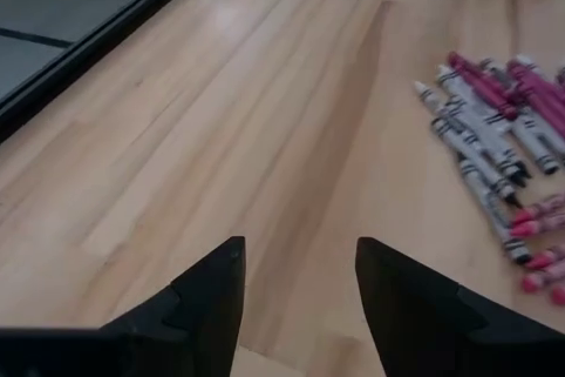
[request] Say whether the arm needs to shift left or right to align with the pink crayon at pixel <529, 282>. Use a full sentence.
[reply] Aligning the TCP with the pink crayon at pixel <529, 282> requires a shift to the right.
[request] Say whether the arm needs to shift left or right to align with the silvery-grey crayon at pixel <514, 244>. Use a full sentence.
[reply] Aligning the TCP with the silvery-grey crayon at pixel <514, 244> requires a shift to the right.
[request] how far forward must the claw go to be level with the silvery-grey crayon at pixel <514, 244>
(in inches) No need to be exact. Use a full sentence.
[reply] Measured along the approach axis, the fingertips are short of the silvery-grey crayon at pixel <514, 244> by 4 inches.
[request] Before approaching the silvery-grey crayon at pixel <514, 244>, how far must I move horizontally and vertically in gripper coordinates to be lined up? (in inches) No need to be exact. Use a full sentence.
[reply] To center the silvery-grey crayon at pixel <514, 244> on the tool axis, the gripper moves 5 inches right and 2 inches down.
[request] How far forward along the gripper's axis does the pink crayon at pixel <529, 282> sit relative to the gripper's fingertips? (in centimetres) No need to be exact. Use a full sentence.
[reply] The axial distance from the jaws to the pink crayon at pixel <529, 282> is 8 centimetres.
